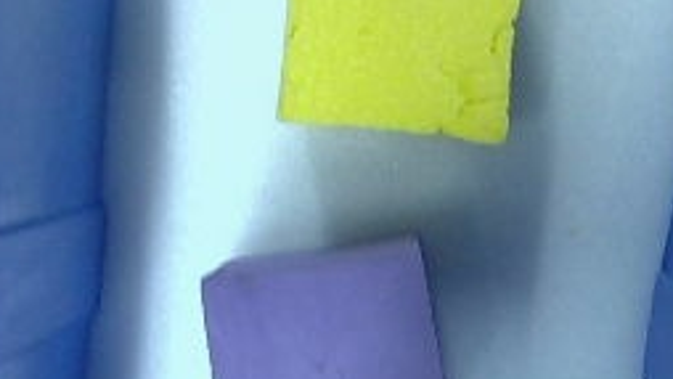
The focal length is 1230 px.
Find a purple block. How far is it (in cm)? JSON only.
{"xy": [327, 351], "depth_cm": 31.5}
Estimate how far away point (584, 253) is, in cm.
36.8
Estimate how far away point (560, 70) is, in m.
0.36
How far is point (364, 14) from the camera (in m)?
0.30
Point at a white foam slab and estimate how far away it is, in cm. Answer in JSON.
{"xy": [544, 223], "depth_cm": 36.7}
